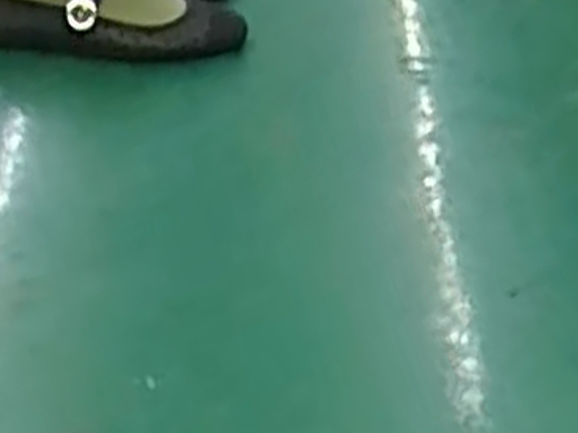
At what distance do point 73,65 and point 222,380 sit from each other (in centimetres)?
45.8

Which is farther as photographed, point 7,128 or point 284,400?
point 7,128

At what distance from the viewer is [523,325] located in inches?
37.48

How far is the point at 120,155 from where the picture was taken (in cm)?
105.3

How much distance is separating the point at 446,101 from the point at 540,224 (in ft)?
0.705

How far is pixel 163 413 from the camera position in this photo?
2.826 feet

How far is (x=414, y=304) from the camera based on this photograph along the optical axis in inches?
38.57

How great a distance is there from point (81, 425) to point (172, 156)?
0.995 ft

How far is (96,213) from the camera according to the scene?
1.004 m

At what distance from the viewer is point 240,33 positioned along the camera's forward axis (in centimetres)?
125.0

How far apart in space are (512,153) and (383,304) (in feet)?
0.871

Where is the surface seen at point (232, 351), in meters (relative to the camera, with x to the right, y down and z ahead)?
(-0.045, 0.106, 0.922)

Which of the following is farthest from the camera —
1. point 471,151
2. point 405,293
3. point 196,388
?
point 471,151

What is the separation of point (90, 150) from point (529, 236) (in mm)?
394

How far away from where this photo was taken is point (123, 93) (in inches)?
45.05

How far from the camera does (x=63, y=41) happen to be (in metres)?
1.204

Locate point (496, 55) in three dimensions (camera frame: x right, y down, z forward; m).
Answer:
(0.222, -0.173, 1.286)

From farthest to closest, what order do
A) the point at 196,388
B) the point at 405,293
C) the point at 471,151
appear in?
the point at 471,151 → the point at 405,293 → the point at 196,388

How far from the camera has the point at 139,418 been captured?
33.74 inches

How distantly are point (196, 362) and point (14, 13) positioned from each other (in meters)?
0.496

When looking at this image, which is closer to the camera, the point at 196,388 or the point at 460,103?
the point at 196,388

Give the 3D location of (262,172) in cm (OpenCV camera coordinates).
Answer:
(-2.5, -4.1, 107.8)
